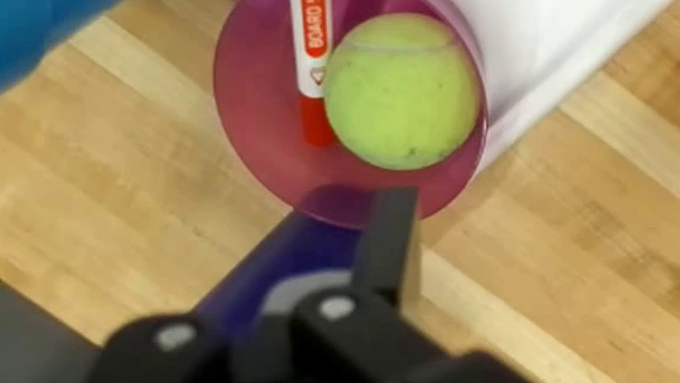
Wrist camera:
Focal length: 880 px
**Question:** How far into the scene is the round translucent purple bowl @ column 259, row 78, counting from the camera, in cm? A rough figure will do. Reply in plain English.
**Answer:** The distance between the lens and the round translucent purple bowl @ column 259, row 78 is 40 cm.

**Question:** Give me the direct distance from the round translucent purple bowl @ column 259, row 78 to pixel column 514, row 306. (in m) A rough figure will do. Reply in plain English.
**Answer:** The estimated distance from pixel column 514, row 306 to the round translucent purple bowl @ column 259, row 78 is 0.17 m.

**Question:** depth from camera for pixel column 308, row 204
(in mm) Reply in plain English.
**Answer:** Looking through the camera, pixel column 308, row 204 is about 404 mm away.

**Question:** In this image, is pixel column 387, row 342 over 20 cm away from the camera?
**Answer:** No.

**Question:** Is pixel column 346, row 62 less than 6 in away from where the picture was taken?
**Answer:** No.

